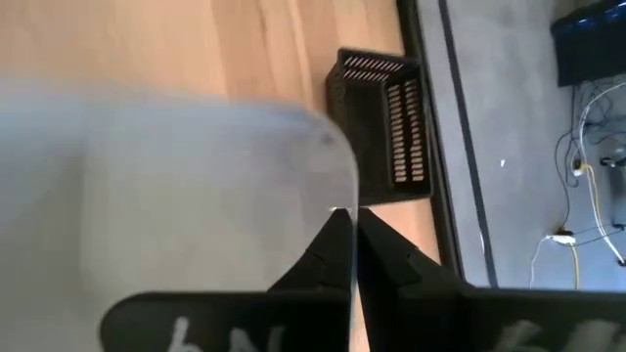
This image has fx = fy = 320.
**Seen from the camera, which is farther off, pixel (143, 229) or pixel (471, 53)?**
Pixel (471, 53), by depth.

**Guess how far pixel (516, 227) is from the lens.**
The camera is 213.4 cm from pixel (516, 227).

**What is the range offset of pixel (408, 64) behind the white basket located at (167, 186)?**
Close to 9.9 cm.

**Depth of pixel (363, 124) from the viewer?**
Its depth is about 37.9 cm.

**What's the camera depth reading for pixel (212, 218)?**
Close to 27.0 cm.

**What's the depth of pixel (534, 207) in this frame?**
Roughly 225.0 cm.

